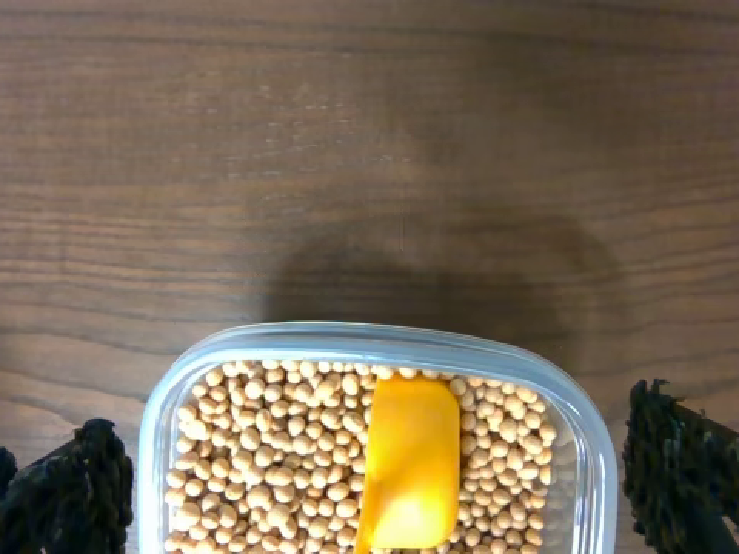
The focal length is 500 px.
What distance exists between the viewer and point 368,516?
161 mm

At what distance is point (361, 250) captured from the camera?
0.757 ft

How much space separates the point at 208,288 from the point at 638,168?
7.95 inches

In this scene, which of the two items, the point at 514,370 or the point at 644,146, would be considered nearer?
the point at 514,370

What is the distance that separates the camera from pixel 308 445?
177mm

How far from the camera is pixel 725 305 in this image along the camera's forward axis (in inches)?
8.58

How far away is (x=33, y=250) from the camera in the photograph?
0.246 m

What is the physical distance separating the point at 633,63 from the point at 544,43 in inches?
1.52

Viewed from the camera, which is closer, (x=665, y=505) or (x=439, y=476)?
(x=665, y=505)

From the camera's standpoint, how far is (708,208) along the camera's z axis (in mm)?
215

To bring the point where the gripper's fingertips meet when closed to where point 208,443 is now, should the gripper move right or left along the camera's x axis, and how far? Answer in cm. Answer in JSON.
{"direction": "left", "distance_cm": 5.6}

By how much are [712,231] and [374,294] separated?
0.149 m

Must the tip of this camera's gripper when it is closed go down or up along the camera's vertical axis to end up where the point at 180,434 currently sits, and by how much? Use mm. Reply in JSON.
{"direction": "down", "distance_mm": 22}

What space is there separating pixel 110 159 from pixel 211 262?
2.80 inches

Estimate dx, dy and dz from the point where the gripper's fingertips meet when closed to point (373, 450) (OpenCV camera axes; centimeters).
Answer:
(0.3, 2.4, 7.3)

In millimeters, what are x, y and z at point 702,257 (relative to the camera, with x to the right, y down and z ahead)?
(144, -8, 217)

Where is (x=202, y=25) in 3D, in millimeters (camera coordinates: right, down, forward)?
(-78, -117, 230)

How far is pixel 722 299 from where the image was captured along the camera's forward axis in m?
0.218

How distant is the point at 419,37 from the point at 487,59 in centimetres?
3.1

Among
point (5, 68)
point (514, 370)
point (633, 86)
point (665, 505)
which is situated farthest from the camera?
point (5, 68)

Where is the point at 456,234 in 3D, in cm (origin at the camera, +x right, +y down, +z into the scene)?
(3.9, -1.9, 22.6)

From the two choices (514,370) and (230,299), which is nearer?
(514,370)

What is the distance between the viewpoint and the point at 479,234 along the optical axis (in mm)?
225

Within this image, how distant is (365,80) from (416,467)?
0.536 ft

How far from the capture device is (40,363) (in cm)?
25.1

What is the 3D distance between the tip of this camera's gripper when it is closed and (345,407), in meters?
0.084

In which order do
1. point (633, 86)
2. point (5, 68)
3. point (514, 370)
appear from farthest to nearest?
point (5, 68), point (633, 86), point (514, 370)
